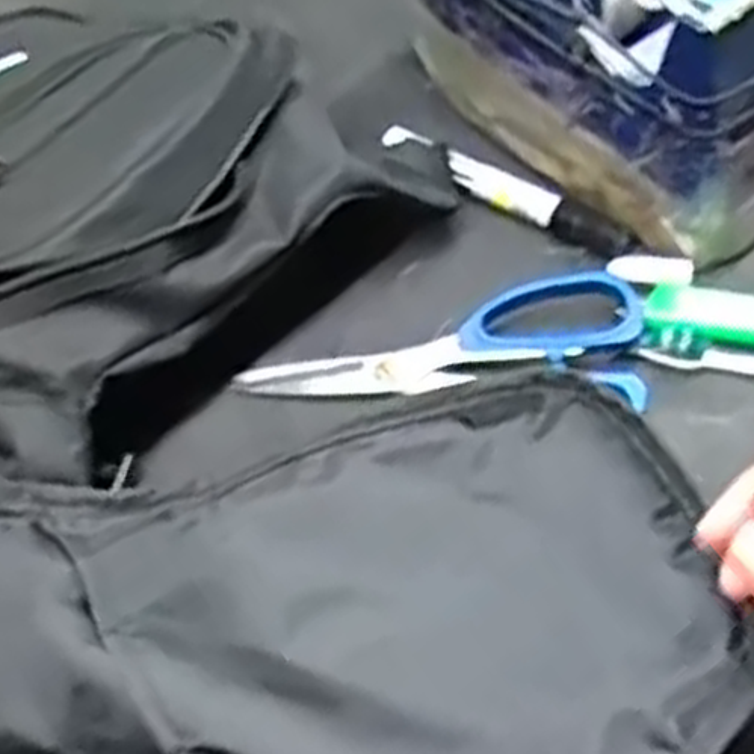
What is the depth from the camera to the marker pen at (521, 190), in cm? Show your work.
Opposite edges: (382, 134), (633, 251)
True size parallel to the image plane ≈ 13.2 cm
Apparent size = √((633 - 382)² + (251 - 134)²) = 277 px
Focal length ≈ 1200 px
Distance = focal length × true size / apparent size = 1200 × 13.2 / 277 = 57.2 cm
